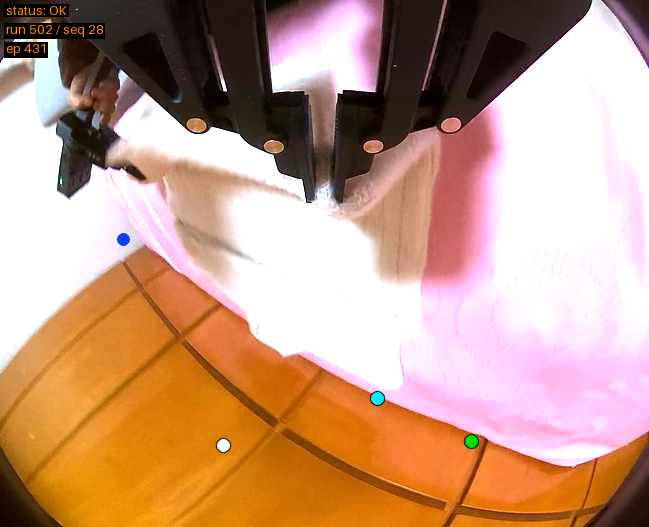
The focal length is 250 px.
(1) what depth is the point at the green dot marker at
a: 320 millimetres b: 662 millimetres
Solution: a
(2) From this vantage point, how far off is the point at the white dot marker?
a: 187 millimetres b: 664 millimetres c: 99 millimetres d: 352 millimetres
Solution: d
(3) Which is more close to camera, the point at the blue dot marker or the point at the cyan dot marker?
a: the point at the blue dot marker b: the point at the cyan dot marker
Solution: b
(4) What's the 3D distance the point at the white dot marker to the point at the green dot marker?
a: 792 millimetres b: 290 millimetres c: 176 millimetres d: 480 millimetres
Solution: d
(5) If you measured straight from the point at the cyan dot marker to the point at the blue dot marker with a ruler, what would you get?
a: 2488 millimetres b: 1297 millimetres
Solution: b
